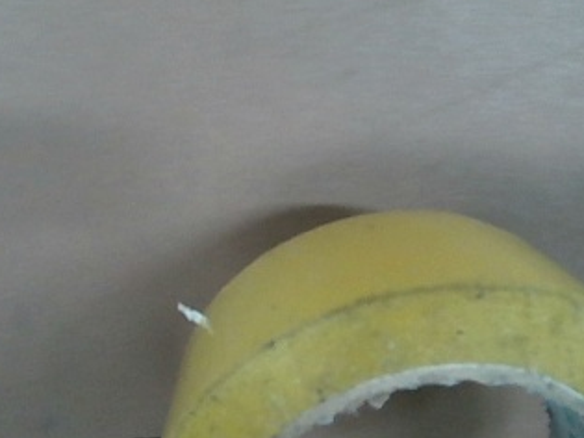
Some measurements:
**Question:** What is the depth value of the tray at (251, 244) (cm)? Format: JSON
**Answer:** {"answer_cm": null}

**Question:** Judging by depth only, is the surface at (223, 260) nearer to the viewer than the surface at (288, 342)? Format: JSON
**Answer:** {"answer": false}

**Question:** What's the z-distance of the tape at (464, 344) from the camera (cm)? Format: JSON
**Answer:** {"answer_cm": 11.5}

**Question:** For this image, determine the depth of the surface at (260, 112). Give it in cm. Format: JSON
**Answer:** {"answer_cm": 18.2}

